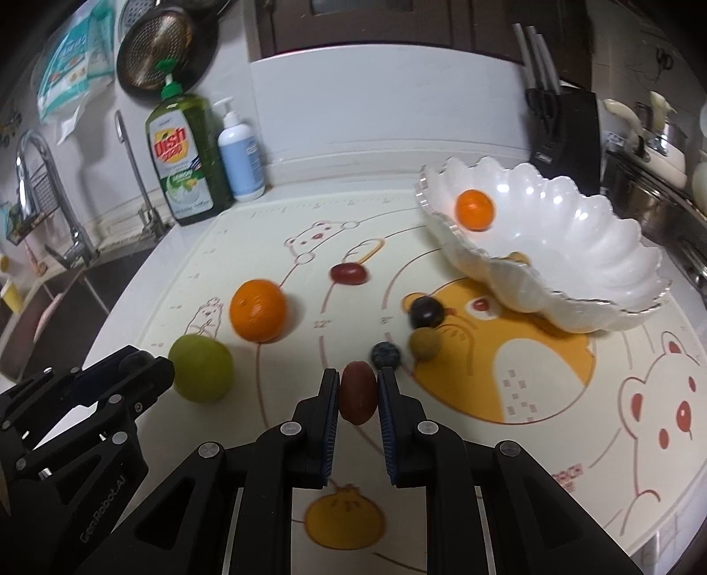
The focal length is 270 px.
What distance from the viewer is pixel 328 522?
0.112 m

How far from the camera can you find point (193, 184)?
345mm

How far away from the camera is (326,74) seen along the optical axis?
1.095 ft

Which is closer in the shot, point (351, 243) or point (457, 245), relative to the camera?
point (457, 245)

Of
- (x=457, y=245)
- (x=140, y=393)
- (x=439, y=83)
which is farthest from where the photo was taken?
(x=439, y=83)

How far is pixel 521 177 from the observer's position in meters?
0.298

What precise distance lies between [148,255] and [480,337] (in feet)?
1.660

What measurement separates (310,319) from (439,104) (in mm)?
441

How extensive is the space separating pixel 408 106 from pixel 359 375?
46.9 cm

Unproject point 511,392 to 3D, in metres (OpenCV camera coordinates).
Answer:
(0.104, 0.060, 0.157)

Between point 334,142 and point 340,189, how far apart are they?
0.345ft

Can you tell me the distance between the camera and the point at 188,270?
0.291 metres

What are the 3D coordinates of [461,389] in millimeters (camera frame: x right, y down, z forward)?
(68, 56, 165)

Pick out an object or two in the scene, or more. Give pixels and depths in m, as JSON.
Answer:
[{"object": "yellow-green grape", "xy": [423, 342], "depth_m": 0.174}, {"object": "red grape", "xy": [357, 391], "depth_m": 0.111}, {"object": "blueberry", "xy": [385, 353], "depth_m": 0.174}, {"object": "white scalloped bowl", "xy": [587, 247], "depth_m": 0.249}, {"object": "dark grape", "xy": [425, 310], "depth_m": 0.190}, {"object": "cartoon bear mat", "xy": [553, 420], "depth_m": 0.136}]

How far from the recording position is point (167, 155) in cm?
29.7

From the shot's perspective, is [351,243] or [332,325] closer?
[332,325]

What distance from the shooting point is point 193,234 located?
0.364m

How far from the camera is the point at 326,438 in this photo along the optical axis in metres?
0.073
